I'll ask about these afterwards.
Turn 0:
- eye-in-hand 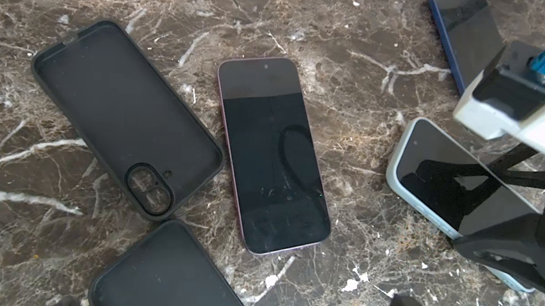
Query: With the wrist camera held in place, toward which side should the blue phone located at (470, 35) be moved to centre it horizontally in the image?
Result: left
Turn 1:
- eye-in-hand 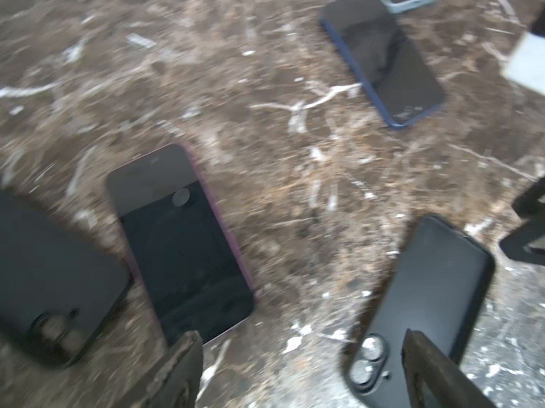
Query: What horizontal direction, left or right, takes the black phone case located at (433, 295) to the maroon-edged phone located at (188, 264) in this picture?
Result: left
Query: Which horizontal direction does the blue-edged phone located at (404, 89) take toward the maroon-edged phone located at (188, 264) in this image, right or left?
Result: left
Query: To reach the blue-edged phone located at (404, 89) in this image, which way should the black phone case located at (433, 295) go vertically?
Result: up
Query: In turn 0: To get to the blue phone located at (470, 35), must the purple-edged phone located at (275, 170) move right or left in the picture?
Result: right
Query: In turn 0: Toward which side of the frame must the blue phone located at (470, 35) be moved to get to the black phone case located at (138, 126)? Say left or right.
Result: left
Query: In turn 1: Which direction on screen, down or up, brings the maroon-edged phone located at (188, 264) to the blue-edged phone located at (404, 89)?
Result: up
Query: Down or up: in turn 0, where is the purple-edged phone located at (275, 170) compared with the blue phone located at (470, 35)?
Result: down
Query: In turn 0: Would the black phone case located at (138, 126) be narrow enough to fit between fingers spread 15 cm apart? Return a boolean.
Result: true
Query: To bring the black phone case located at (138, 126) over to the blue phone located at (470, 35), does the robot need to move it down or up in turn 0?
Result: up
